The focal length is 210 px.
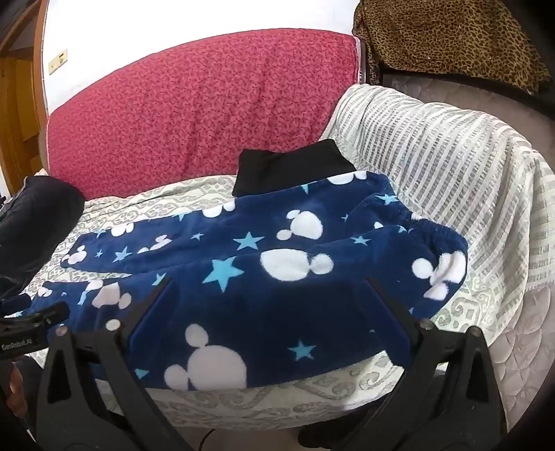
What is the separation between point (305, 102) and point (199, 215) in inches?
18.91

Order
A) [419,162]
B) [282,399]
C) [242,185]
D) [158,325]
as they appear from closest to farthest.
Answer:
[158,325], [282,399], [419,162], [242,185]

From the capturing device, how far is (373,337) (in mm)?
181

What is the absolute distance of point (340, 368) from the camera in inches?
6.57

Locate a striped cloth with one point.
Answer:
[451,156]

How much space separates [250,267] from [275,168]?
1.163ft

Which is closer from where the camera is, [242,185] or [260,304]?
[260,304]

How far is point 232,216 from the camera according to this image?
1.449 feet

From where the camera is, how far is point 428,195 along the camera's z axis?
1.088 ft

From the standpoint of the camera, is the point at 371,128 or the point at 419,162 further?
the point at 371,128

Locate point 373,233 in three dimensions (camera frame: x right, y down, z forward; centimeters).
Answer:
(15.0, 1.7, 28.5)

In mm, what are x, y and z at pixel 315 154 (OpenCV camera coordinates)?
(125, -187, 565)

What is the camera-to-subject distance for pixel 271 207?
43.8 cm

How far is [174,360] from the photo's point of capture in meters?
0.17

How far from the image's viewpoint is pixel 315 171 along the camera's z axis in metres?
0.52

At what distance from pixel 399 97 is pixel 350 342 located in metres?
0.58

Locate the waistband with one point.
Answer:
(433,256)

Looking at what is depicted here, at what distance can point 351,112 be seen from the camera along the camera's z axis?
549 millimetres

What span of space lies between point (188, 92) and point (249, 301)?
622 millimetres
